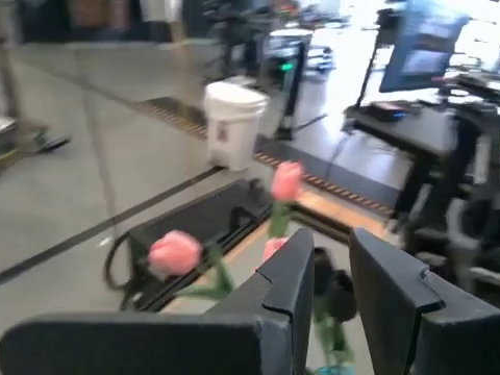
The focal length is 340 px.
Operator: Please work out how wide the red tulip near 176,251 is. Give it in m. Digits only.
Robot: 0.044
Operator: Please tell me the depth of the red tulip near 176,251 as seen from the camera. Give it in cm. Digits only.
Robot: 30.6
